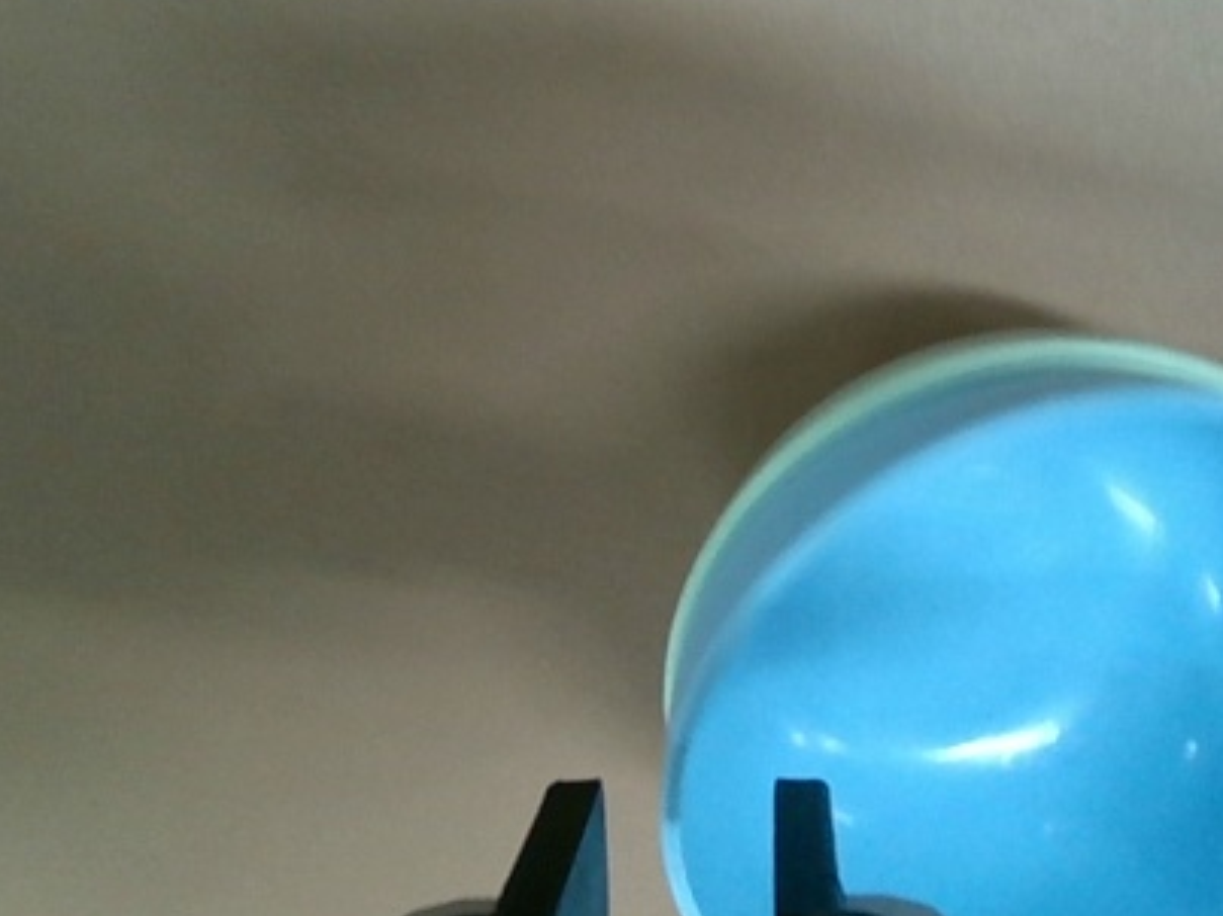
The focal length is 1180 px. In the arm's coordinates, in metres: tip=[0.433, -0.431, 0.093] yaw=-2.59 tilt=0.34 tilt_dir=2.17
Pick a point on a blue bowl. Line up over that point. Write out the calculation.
Blue bowl: pixel (1057, 683)
Where the gripper would land: (693, 737)
Gap right in the picture ≈ 0.075 m
Gap up in the picture ≈ -0.035 m, ignoring height (the point only appears above the landing spot because of the viewpoint)
Picture right, in the arm's axes = (cos(yaw), sin(yaw)) = (cos(-2.59), sin(-2.59)) = (-0.852, -0.524)
Picture up, in the arm's axes = (-sin(yaw), cos(yaw)) = (0.524, -0.852)
Move = gap right × picture right + gap up × picture up = 0.075 × (-0.852, -0.524) + (-0.035) × (0.524, -0.852) = (-0.082, -0.009) m
Target = tip + move = (0.433, -0.431) + (-0.082, -0.009) = (0.351, -0.440) m
Length of the move = √((-0.082)² + (-0.009)²) = 0.082 m
Lined up before the move (within 0.02 m)? 0.082 ≥ 0.02, so no
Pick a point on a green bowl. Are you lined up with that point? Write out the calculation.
Green bowl: pixel (751, 526)
Where the gripper would land: (693, 737)
Gap right in the picture ≈ 0.010 m
Gap up in the picture ≈ 0.018 m
Picture right, in the arm's axes = (cos(yaw), sin(yaw)) = (cos(-2.59), sin(-2.59)) = (-0.852, -0.524)
Picture up, in the arm's axes = (-sin(yaw), cos(yaw)) = (0.524, -0.852)
Move = gap right × picture right + gap up × picture up = 0.010 × (-0.852, -0.524) + 0.018 × (0.524, -0.852) = (0.001, -0.021) m
Target = tip + move = (0.433, -0.431) + (0.001, -0.021) = (0.434, -0.452) m
Length of the move = √(0.001² + (-0.021)²) = 0.021 m
Lined up (within 0.02 m)? 0.021 ≥ 0.02, so no
